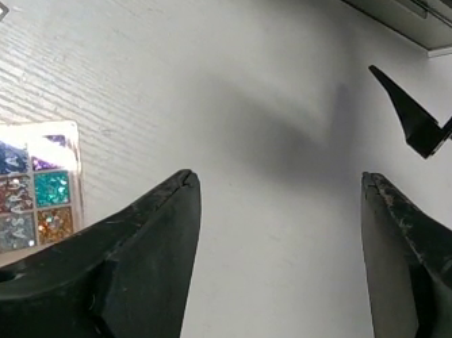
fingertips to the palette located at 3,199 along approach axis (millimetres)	54
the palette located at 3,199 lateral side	left
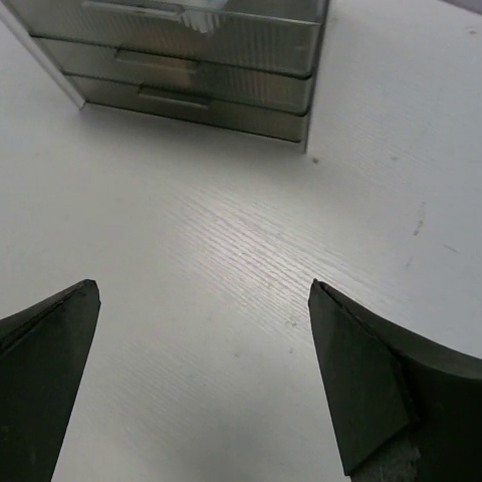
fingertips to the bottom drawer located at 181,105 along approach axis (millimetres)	261
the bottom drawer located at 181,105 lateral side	left
